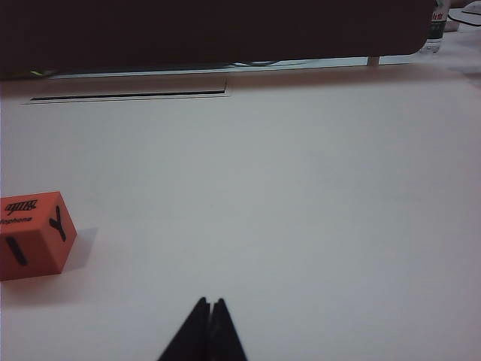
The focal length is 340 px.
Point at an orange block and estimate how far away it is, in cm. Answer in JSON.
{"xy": [34, 234], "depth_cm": 26.4}
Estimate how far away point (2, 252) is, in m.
0.268
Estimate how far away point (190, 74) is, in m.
0.754
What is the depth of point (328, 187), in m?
0.375
